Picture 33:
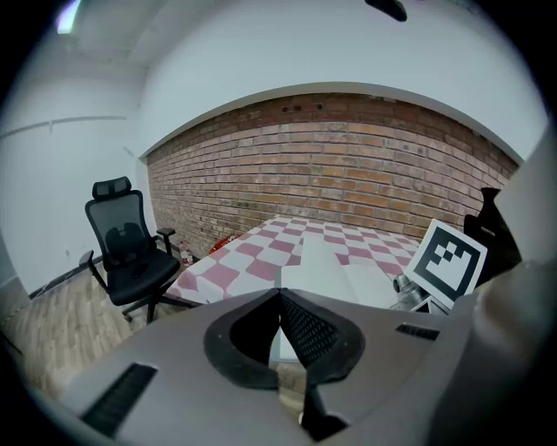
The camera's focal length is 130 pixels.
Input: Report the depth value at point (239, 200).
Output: 0.916 m
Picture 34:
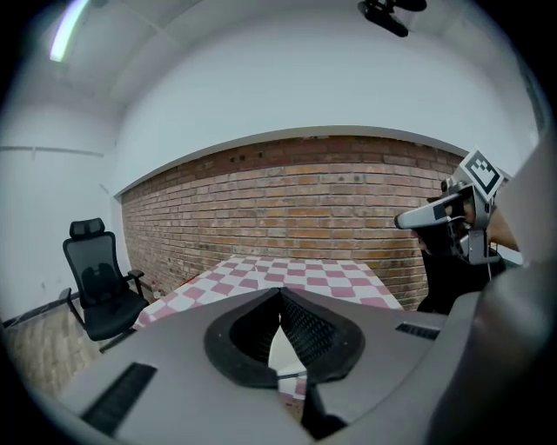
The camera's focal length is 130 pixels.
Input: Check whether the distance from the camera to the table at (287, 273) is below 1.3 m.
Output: yes
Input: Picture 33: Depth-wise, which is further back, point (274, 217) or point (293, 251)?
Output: point (274, 217)
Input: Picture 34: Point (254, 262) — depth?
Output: 0.714 m
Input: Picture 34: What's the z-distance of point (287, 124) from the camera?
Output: 0.542 m
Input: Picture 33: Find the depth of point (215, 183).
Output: 0.964 m
